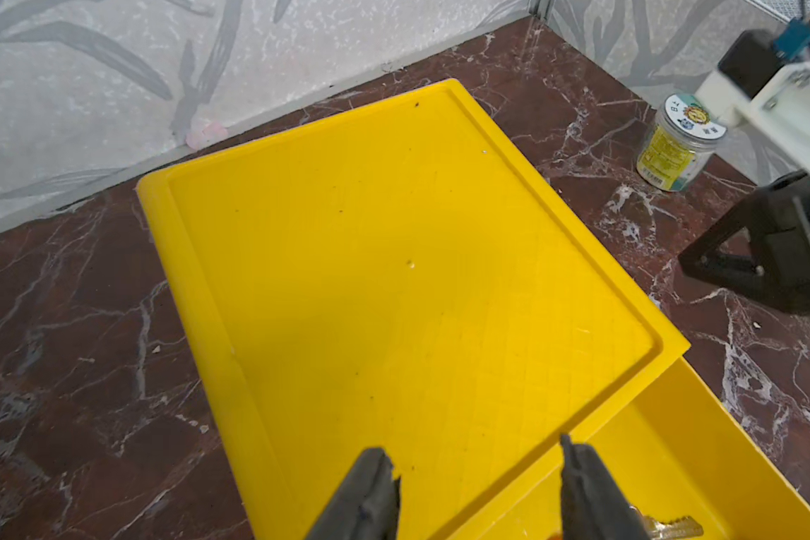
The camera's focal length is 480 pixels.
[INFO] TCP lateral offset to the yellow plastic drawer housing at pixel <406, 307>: 31 mm left
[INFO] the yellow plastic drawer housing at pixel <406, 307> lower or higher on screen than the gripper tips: higher
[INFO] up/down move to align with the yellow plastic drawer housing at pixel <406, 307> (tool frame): 48 mm down
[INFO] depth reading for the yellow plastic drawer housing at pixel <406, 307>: 213 mm
